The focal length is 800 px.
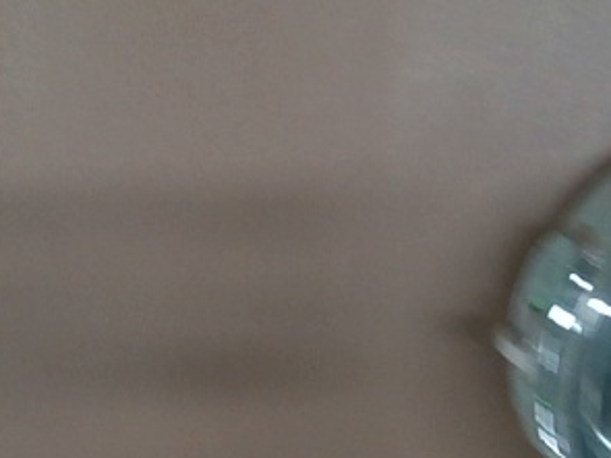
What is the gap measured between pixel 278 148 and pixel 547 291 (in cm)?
18.0

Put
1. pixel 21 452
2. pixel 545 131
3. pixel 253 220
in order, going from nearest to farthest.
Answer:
pixel 545 131 < pixel 253 220 < pixel 21 452

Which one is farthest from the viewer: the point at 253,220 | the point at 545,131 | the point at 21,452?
the point at 21,452

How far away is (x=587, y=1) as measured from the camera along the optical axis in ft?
1.486

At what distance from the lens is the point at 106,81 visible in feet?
1.634

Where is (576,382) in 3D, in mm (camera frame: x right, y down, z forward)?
(126, 71, 364)

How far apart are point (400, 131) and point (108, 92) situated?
0.177m

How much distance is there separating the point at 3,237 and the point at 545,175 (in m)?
0.339

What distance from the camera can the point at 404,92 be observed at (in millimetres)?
474

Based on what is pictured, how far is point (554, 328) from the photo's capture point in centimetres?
37.4

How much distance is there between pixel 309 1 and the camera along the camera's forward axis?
47.5 cm

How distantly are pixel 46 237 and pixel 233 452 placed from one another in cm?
18.4

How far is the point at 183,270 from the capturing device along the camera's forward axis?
0.507m

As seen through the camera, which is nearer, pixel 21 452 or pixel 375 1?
pixel 375 1

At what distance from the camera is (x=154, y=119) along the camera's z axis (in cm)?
49.7

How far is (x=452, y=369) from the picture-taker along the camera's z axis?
1.610 feet

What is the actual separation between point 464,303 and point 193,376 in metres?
0.180

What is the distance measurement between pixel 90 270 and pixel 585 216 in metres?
0.302

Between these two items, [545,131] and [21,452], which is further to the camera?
[21,452]

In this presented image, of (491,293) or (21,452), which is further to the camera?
(21,452)

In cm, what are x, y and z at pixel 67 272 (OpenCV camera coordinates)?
(-15.3, 2.9, 51.9)

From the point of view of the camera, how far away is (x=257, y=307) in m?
0.503

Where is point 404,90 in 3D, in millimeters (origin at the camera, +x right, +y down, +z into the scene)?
(57, -78, 474)
